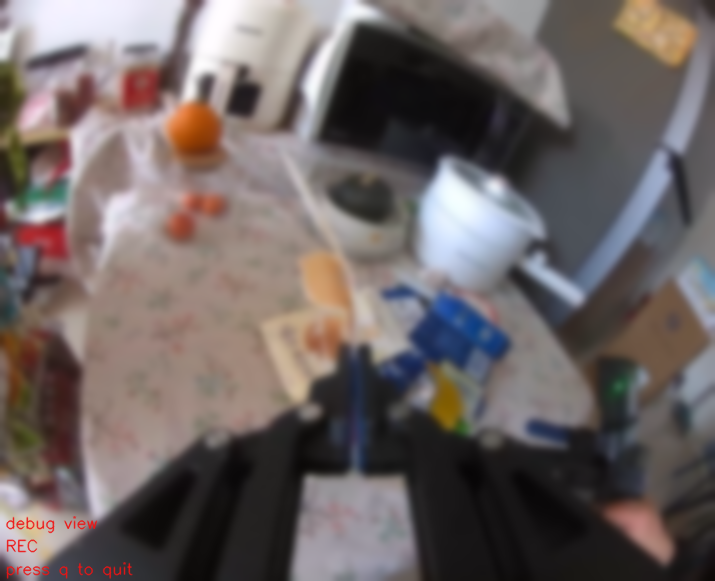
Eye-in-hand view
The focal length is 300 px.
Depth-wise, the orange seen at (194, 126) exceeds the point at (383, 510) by 5.8 centimeters.
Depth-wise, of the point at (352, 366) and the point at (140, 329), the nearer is the point at (352, 366).
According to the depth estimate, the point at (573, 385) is 45.4 centimeters from the camera.
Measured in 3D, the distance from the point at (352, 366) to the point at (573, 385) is 58.1 centimeters.
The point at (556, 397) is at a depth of 41.7 centimeters.
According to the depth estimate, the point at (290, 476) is 5.7 centimeters from the camera.
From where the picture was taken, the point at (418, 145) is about 55.0 centimeters away.
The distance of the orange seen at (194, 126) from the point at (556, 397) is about 70.1 centimeters.
